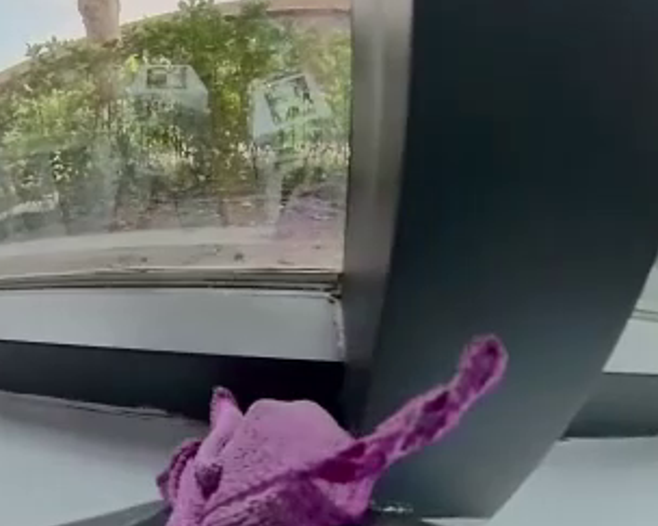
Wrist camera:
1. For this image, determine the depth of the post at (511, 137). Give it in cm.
6.5
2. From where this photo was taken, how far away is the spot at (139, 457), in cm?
12.7
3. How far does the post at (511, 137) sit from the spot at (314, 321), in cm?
12.8
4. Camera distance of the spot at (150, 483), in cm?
11.6
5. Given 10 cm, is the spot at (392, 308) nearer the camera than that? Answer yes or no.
Yes.
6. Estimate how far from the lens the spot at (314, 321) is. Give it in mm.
171
